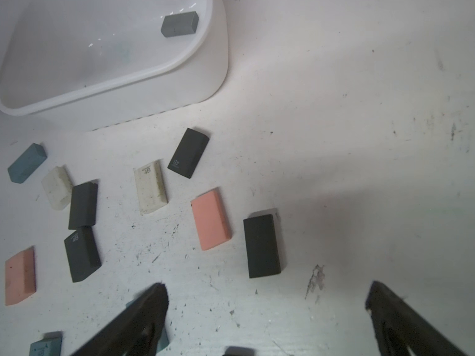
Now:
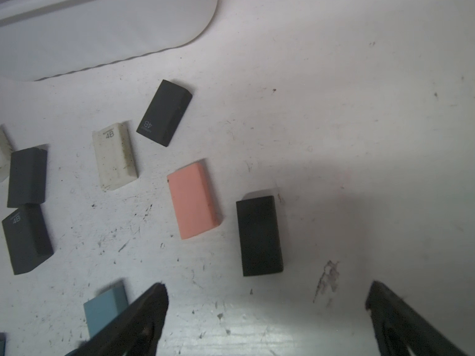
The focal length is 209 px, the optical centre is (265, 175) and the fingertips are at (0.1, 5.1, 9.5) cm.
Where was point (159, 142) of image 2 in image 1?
[184, 175]
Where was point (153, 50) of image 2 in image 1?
[179, 105]
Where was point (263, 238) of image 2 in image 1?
[264, 248]
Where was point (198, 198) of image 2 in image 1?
[214, 218]
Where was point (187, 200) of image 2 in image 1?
[206, 219]
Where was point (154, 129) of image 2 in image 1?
[181, 166]
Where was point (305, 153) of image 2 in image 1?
[296, 180]
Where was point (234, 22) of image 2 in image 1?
[240, 82]
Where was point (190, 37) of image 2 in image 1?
[207, 95]
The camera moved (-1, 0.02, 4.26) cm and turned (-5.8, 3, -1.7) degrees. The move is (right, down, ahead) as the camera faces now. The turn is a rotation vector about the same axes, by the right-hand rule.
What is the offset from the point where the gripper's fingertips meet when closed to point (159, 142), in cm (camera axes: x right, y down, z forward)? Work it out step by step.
In image 1: (184, 175)
Lens distortion: small
Without the rotation = (184, 175) rotated by (5.8, -3, 1.7) degrees = (171, 151)
Disparity in x = 171 - 159 = 12 px
Pixels from centre = 171 - 265 = -94 px
Depth = (focal length * move right - pixels from centre * move ahead) / disparity = (209 * (-1) - (-94) * 4.26) / 12 = (-209 - (-400.44)) / 12 = 191.44 / 12 = 16.0 cm
Right of the camera ≈ -8.2 cm
Down from the camera ≈ -2.3 cm
From the fingertips = (right, down, depth) - fingertips = (-8.2, -2.3, 16.0) - (0.1, 5.1, 9.5) = (-8.3, -7.4, 6.5) cm
Between the fingers? no
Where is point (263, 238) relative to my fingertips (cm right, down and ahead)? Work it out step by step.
In image 1: (264, 248)
Lens distortion: small, but non-square pixels can throw off triangulation
Estimated depth ≈ 13.2 cm
Right of the camera ≈ -0.2 cm
Down from the camera ≈ 3.7 cm
From the fingertips = (right, down, depth) - fingertips = (-0.2, 3.7, 13.2) - (0.1, 5.1, 9.5) = (-0.3, -1.4, 3.7) cm
Between the fingers? no
